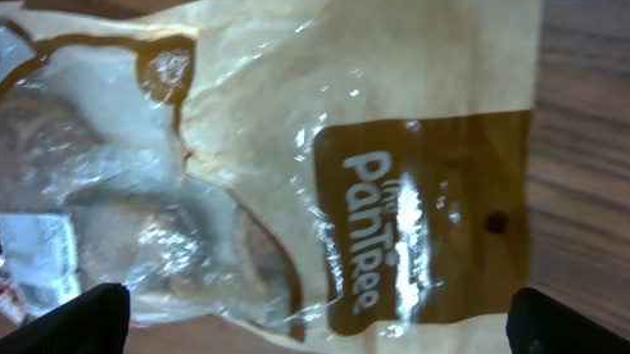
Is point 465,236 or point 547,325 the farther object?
point 465,236

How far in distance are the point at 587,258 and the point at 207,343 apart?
16.0 centimetres

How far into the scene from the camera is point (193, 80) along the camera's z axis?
136 millimetres

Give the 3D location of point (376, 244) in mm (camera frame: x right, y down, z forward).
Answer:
(21, 22, 140)

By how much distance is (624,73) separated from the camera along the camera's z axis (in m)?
0.110

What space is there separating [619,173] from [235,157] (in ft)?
0.387

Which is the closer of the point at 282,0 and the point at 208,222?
the point at 282,0

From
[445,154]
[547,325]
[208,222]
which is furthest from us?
[208,222]

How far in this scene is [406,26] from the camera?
0.122m

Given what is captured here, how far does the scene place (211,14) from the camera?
134 millimetres

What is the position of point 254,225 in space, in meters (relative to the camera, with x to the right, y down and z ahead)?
(-0.021, 0.017, 0.147)

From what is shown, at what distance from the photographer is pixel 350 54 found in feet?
0.416

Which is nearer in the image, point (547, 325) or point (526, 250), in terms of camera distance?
point (547, 325)

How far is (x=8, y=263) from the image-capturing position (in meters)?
0.171

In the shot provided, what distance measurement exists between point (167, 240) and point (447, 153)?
103 millimetres

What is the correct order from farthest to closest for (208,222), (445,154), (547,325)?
(208,222) > (445,154) > (547,325)

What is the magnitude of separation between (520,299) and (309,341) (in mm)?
88

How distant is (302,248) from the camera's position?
14.6cm

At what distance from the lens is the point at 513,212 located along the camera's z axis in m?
0.132

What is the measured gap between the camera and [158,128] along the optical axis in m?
0.141

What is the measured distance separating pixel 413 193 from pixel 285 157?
0.043 m

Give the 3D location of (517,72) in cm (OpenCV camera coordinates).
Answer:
(5.9, -3.0, 11.8)
